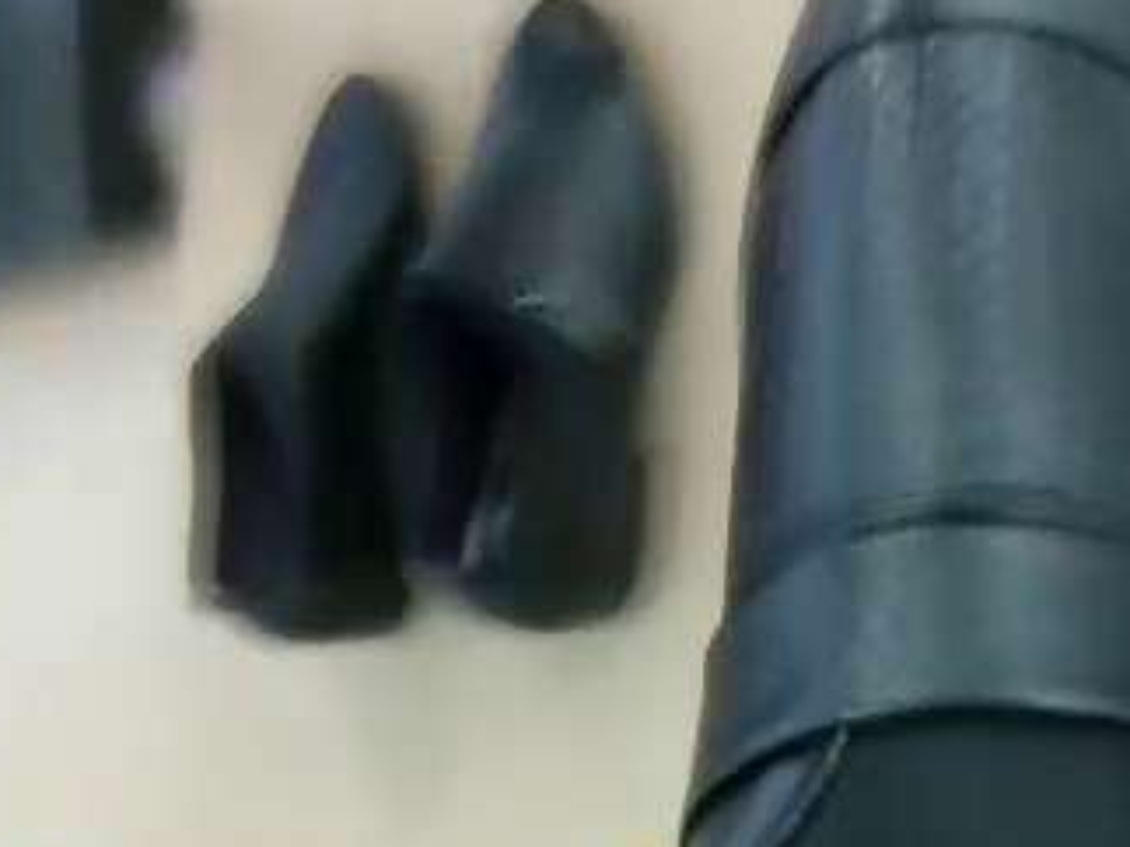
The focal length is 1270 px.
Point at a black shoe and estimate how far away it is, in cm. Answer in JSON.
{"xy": [530, 306], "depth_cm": 44.6}
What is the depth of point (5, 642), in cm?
71.9
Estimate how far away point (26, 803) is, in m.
0.70
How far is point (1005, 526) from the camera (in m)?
0.12
